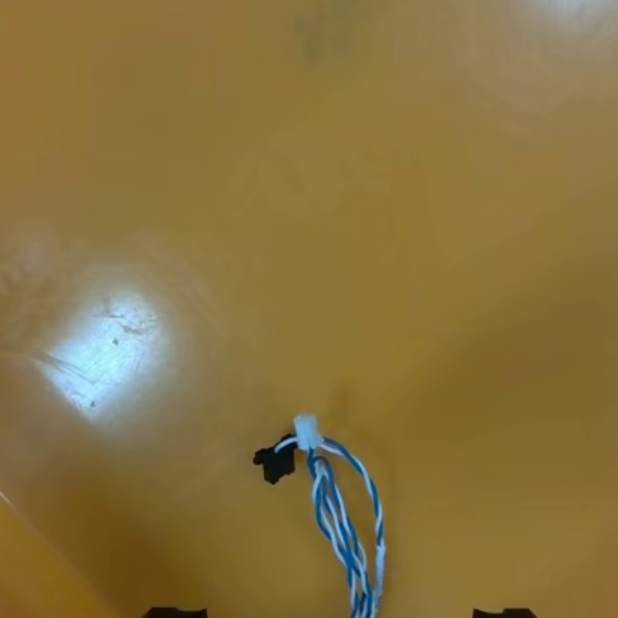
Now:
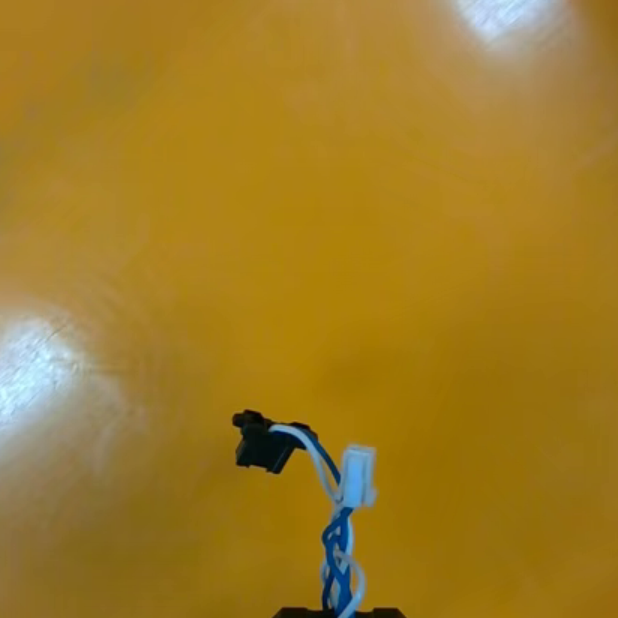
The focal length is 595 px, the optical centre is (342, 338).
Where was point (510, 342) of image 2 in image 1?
out of view
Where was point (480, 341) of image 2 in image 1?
out of view
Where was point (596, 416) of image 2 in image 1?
out of view
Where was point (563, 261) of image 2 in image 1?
out of view
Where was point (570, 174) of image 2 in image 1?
out of view
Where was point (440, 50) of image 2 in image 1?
out of view
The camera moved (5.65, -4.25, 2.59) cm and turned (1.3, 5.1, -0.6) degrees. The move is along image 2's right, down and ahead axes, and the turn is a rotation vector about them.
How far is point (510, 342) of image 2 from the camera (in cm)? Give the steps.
Match in image 1: out of view, so can't triangulate
Estimated depth ≈ 12.6 cm
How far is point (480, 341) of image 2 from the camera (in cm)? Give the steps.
Match in image 1: out of view, so can't triangulate
Estimated depth ≈ 12.6 cm
